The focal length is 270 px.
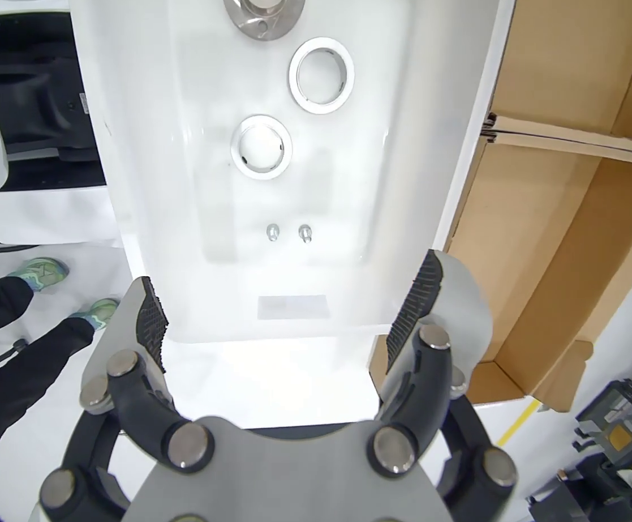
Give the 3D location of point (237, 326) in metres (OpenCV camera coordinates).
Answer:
(-0.097, 0.079, 0.320)

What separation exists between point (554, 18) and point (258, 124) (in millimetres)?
259

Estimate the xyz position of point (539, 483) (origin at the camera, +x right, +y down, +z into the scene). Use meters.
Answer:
(2.564, 2.547, 3.010)

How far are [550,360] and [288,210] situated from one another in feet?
1.25

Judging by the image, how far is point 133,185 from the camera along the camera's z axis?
0.21 metres

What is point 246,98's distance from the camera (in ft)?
0.68

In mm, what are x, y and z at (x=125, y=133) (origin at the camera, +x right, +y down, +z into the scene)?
(-141, -93, 188)

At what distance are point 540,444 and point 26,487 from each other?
14.201 feet

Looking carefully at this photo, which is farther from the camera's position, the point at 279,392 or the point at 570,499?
the point at 570,499

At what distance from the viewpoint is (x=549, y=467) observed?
2.76m

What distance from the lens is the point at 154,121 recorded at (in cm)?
19.8

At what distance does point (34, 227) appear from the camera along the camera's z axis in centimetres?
49.9

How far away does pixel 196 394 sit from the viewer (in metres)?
0.37

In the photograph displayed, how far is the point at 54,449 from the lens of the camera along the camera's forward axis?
4.944 ft

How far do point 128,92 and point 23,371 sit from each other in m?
1.08

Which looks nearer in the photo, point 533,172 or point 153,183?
point 153,183

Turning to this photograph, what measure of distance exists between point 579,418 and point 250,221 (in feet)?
10.63

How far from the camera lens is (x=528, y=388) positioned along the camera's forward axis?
37.6cm

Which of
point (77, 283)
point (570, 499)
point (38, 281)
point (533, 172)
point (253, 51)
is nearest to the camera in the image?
point (253, 51)

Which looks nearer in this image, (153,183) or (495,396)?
(153,183)

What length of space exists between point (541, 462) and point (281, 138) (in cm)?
392.9

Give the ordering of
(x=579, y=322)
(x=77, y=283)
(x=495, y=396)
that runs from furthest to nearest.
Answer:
(x=77, y=283), (x=495, y=396), (x=579, y=322)

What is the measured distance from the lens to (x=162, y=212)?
0.23 m
